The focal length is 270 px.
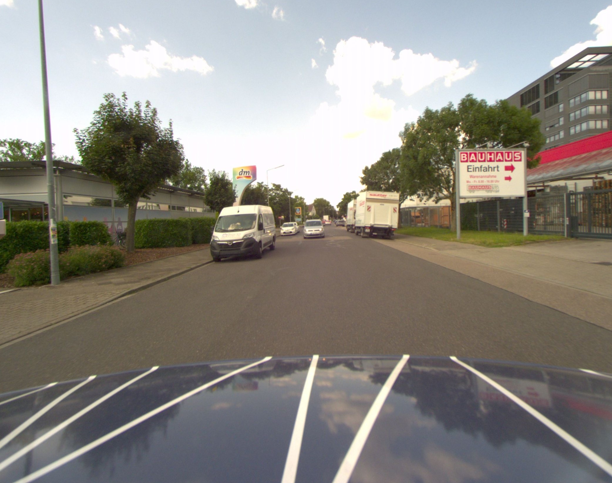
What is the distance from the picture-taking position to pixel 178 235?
1708cm

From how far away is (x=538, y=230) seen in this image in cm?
1580

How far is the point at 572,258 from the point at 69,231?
18.0 m

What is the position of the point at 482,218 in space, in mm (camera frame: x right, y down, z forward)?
(15377, -2011, 22545)

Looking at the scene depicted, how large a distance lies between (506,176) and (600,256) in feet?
25.8

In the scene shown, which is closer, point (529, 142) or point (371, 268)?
point (371, 268)

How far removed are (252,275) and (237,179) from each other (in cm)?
2620

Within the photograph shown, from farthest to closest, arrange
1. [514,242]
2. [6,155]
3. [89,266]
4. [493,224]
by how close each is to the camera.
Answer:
[6,155] → [493,224] → [514,242] → [89,266]

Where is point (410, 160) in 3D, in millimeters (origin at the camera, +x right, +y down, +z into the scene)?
(8298, -6431, 20353)

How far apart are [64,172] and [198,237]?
26.3 feet

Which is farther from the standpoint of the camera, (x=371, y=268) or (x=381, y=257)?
(x=381, y=257)

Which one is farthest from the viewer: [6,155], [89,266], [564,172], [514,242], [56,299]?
[6,155]

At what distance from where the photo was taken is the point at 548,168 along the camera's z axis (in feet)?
102

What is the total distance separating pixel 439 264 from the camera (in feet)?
30.7

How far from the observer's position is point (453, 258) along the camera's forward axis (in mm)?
11313

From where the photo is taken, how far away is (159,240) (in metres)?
16.4

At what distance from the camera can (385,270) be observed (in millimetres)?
8592

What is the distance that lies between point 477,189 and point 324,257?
11.0 meters

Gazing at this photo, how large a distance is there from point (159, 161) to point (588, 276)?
632 inches

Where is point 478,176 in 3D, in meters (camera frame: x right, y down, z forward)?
(10.51, -3.93, 15.53)

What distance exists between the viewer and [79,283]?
27.1ft

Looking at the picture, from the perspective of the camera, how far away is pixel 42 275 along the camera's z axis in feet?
24.6

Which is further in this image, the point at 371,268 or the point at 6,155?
the point at 6,155
